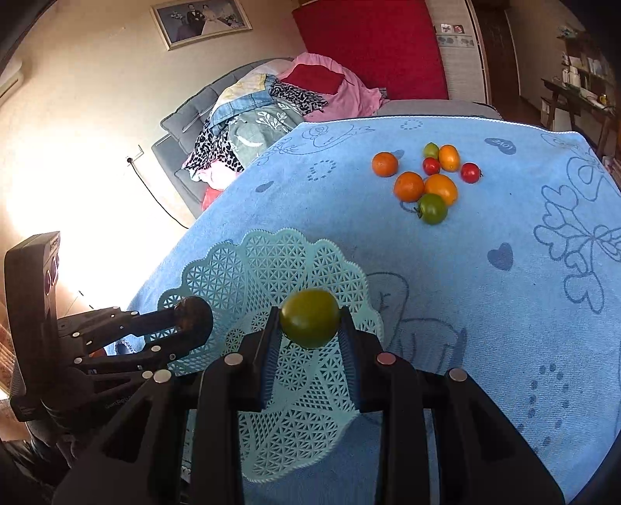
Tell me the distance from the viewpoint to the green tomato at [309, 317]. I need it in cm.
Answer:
It's 10.7 centimeters away.
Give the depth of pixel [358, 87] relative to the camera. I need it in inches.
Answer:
Pixel [358, 87] sits about 65.0 inches away.
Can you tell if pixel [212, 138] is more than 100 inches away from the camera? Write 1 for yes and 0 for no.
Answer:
0
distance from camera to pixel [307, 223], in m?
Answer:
Close to 0.308 meters.
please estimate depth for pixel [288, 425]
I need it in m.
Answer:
Pixel [288, 425] sits about 0.148 meters away.
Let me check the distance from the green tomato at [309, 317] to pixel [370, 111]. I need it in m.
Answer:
About 2.023 meters.
